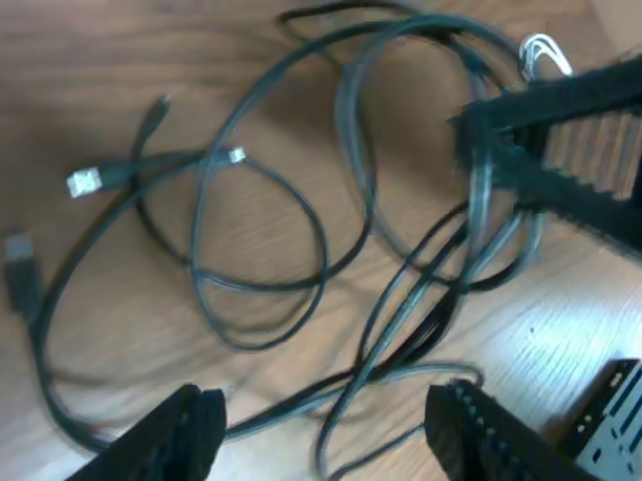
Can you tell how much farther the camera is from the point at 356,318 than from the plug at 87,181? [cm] About 7.4 cm.
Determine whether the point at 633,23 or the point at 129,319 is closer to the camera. The point at 129,319.
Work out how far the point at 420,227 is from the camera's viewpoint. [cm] About 37.6 cm.
